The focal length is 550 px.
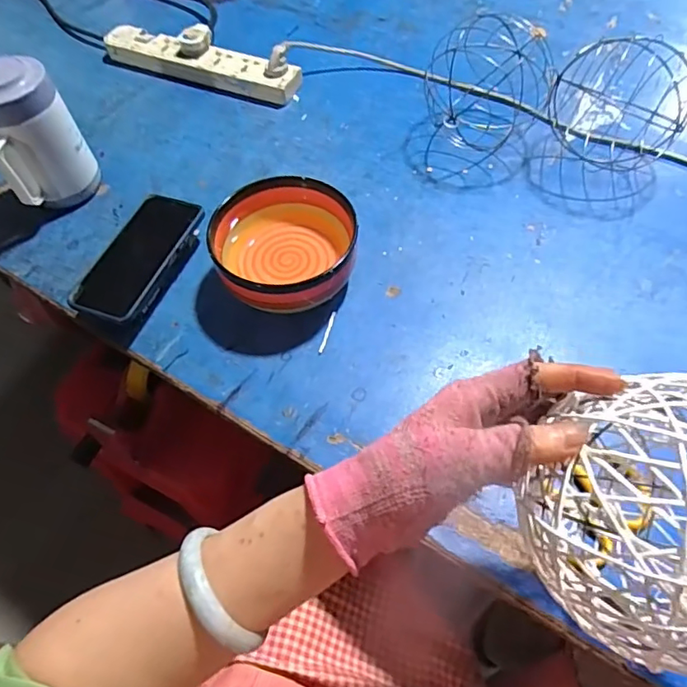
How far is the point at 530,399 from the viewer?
0.981ft

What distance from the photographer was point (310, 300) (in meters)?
0.549

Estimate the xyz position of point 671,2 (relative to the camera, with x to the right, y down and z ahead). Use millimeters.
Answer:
(492, -511, 831)

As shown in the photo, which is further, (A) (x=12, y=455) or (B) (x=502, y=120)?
(A) (x=12, y=455)

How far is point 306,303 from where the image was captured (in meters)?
0.551

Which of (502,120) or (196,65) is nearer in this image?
(502,120)

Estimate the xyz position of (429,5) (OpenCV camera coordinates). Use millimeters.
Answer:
(136, -534, 875)

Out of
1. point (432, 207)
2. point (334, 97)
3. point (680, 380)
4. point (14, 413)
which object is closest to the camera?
point (680, 380)

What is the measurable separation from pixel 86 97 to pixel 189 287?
38.4cm

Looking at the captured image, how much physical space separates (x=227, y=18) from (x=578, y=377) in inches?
32.25

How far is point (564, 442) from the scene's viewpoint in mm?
273

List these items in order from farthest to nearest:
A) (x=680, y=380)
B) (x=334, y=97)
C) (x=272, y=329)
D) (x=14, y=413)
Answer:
(x=14, y=413), (x=334, y=97), (x=272, y=329), (x=680, y=380)

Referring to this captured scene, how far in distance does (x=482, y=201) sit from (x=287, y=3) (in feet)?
1.674

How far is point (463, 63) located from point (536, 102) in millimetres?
106

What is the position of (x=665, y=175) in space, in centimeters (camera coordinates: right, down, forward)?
(38.2, -20.0, 65.7)

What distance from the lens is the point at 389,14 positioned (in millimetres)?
876

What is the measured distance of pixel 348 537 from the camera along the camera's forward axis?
28.0cm

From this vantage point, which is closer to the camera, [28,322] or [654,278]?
[654,278]

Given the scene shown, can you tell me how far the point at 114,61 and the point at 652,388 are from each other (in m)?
0.856

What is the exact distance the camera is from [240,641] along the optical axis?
11.47 inches

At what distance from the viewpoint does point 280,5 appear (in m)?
0.884

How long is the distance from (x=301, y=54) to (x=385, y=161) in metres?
0.221

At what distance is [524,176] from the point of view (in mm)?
670
